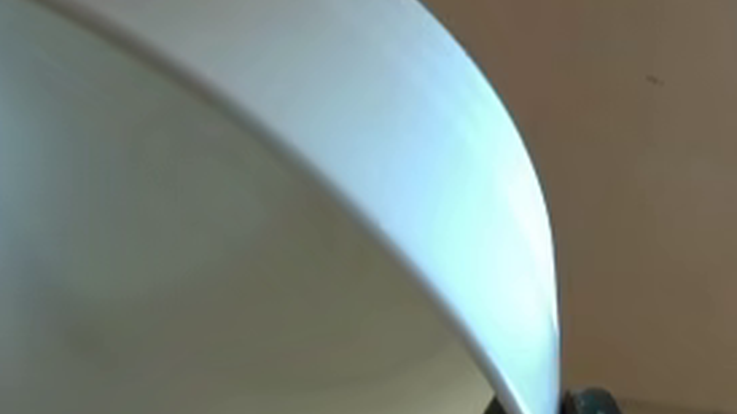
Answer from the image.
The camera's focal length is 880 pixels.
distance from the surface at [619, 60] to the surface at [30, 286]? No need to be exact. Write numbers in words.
five hundred eighty-seven millimetres
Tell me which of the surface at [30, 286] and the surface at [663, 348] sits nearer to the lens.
the surface at [30, 286]
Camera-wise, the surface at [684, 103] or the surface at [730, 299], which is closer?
the surface at [684, 103]
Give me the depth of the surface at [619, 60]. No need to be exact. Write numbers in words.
six hundred sixty-six millimetres
